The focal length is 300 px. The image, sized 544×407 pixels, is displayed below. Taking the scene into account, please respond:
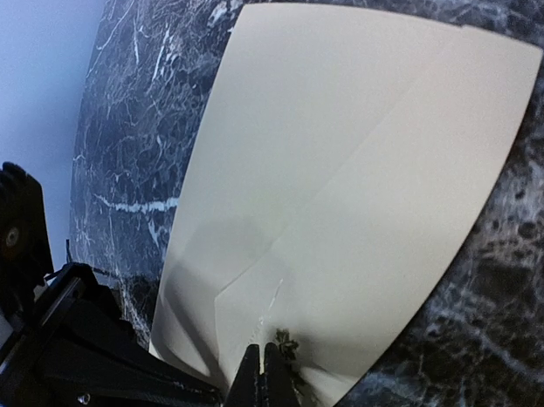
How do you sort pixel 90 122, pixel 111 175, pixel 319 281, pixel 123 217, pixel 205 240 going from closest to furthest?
pixel 319 281, pixel 205 240, pixel 123 217, pixel 111 175, pixel 90 122

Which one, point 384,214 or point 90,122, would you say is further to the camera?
point 90,122

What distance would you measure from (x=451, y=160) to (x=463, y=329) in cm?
3.9

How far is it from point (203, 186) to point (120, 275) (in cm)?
15.5

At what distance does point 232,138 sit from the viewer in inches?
4.50

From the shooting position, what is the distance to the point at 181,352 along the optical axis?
0.146m

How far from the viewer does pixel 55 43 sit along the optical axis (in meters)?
0.422

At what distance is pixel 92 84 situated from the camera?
38.7cm

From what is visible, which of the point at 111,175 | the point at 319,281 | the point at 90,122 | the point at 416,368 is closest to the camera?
the point at 416,368

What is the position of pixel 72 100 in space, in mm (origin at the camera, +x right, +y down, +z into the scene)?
(-391, -204, 473)

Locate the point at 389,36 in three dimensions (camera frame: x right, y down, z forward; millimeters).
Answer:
(32, -45, 68)

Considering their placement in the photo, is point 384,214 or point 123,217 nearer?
point 384,214

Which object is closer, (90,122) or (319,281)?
(319,281)

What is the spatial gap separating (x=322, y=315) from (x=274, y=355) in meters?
0.019

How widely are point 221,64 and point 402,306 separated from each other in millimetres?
118

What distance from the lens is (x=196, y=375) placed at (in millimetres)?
134

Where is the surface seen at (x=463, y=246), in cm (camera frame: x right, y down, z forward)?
(4.3, 0.9, 5.7)

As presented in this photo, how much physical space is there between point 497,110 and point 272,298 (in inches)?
3.33

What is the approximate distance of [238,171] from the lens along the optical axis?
111mm

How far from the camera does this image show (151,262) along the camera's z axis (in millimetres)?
175

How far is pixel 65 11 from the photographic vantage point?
0.418 metres

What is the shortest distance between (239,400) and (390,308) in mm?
43

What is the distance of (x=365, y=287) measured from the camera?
0.240 feet
